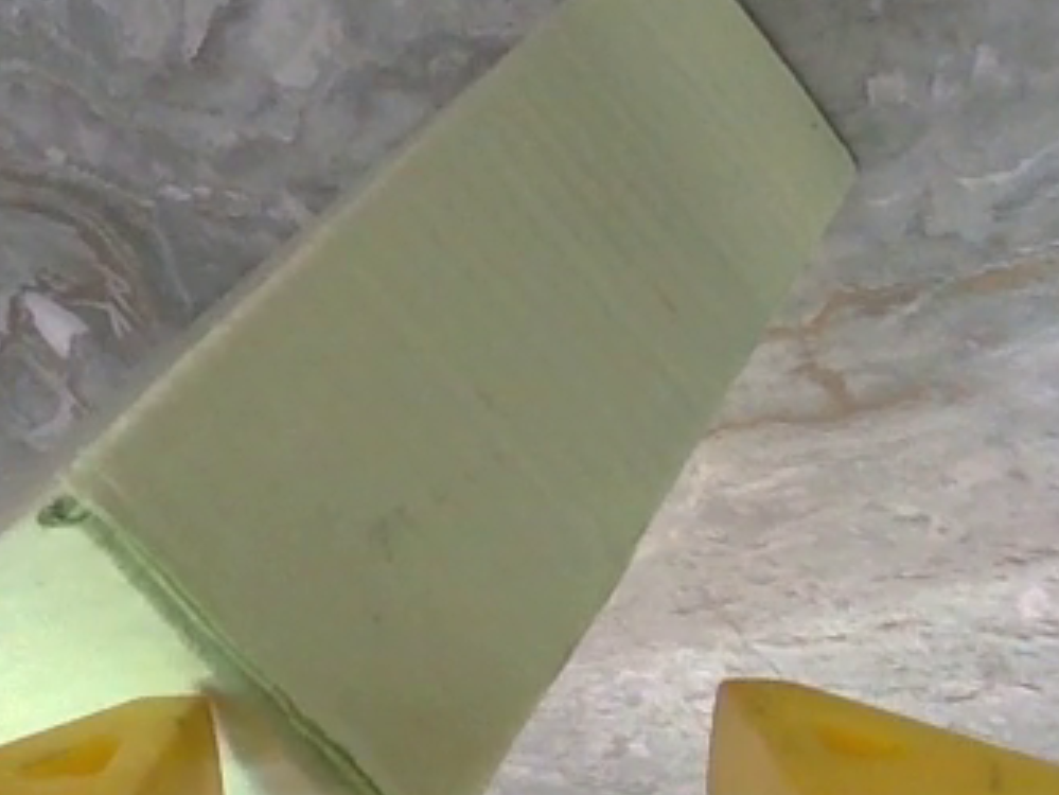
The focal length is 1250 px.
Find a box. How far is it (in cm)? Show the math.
Location: (449, 434)
Endpoints: (220, 305), (554, 676)
Span in pixels = sqrt((554 - 220)^2 + (676 - 305)^2) = 499 px
True span: about 4.1 cm
Depth = focal length * true span / span in pixels = 1250 * 4.1 / 499 = 10.3 cm
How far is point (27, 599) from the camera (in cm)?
9.6
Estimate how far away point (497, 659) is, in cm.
10.1
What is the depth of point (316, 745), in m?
0.09
